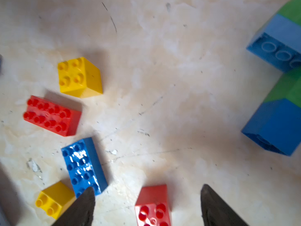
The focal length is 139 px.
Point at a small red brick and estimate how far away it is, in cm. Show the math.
Location: (152, 212)
Endpoints: (135, 215), (170, 211)
Span in pixels = sqrt((170 - 135)^2 + (215 - 211)^2) = 35 px
True span ≈ 3.3 cm
Distance = focal length * true span / span in pixels = 139 * 3.3 / 35 = 13.1 cm
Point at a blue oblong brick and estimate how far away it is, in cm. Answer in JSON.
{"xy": [83, 165], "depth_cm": 16.0}
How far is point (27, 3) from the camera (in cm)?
20.8
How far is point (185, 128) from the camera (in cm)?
16.7
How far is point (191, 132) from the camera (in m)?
0.166
